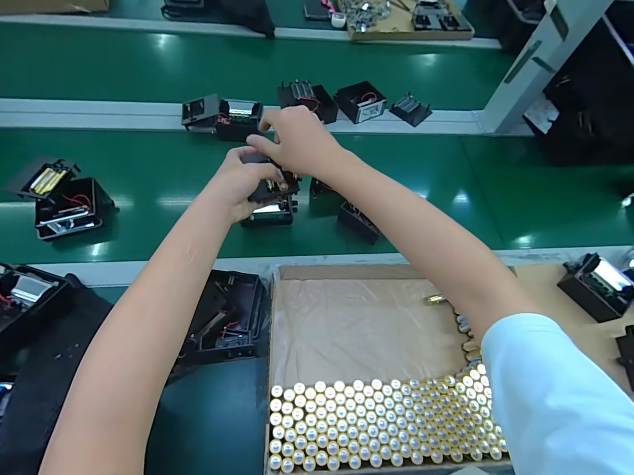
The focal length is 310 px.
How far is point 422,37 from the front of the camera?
924 mm

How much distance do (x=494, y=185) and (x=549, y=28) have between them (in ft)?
1.206

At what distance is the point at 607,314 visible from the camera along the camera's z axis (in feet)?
1.588

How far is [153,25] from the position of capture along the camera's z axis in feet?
2.776

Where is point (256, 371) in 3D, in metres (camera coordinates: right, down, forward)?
(-0.085, 0.189, 0.434)

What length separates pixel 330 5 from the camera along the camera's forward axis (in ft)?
3.177

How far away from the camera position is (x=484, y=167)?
836 mm

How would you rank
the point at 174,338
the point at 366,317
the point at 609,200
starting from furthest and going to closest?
1. the point at 609,200
2. the point at 366,317
3. the point at 174,338

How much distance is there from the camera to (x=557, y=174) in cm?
73.7

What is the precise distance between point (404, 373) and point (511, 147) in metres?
0.653

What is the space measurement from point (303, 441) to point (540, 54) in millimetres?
778

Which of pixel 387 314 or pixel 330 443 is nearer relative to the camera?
pixel 330 443

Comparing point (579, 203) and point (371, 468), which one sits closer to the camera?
point (371, 468)

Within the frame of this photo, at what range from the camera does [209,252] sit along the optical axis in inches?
14.56

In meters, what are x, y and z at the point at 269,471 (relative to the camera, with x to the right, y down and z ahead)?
(-0.052, 0.258, 0.340)

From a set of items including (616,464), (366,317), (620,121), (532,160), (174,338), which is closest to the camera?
(616,464)

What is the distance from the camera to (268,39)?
0.879 metres

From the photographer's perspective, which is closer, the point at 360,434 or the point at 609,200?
the point at 360,434

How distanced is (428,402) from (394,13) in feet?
3.619

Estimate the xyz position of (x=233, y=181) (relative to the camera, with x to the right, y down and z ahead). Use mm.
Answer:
(-106, -71, 393)

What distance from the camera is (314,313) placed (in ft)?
1.556

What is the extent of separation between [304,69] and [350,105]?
1.149ft

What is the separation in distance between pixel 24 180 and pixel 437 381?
701 mm
